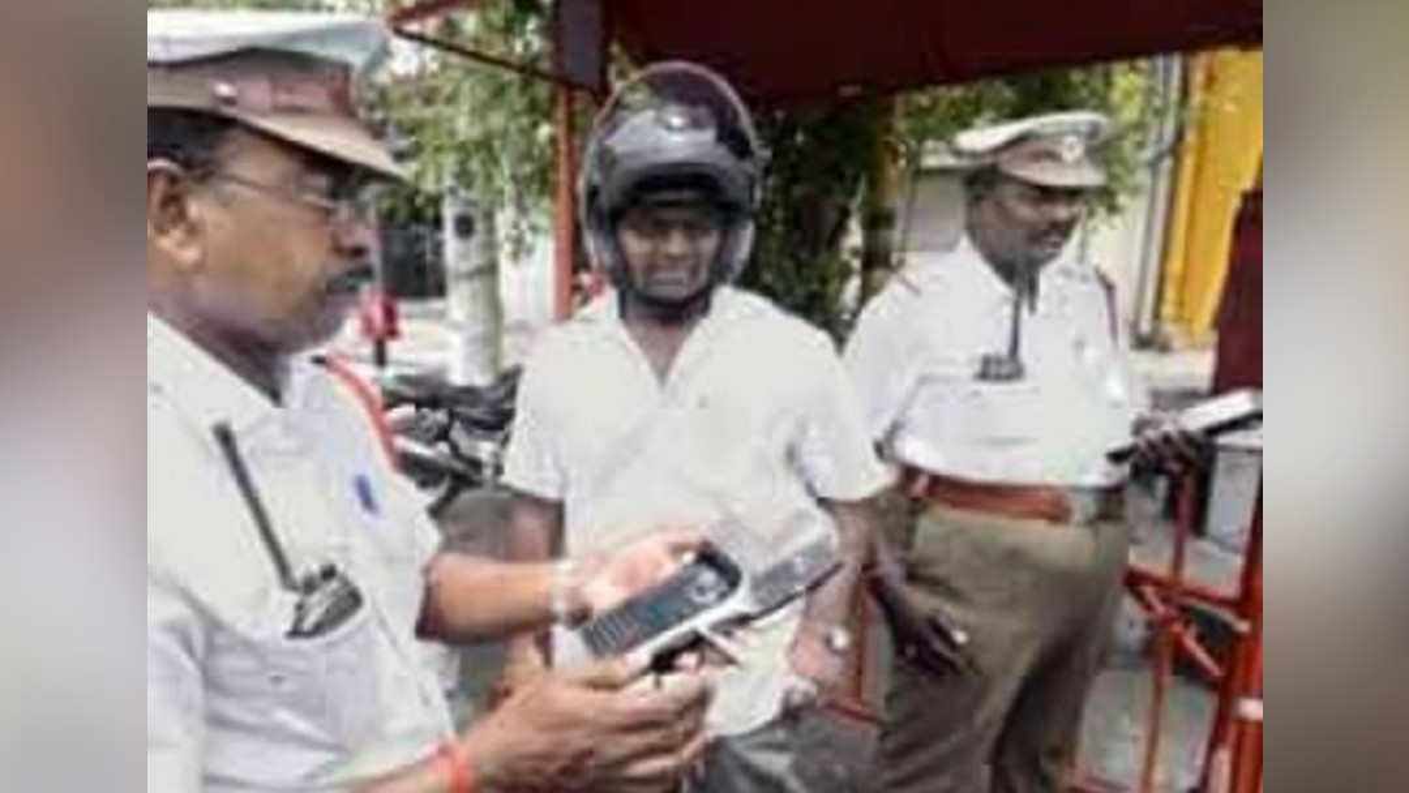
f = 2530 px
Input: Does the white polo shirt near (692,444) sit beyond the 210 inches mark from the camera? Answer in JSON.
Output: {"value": false}
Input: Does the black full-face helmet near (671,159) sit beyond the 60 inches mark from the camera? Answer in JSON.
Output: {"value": true}
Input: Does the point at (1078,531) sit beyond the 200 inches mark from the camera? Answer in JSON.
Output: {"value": false}
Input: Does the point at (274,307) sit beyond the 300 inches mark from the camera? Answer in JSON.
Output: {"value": false}
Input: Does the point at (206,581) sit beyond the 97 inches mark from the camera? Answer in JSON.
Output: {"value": true}
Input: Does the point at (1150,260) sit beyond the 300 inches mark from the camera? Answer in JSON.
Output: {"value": false}
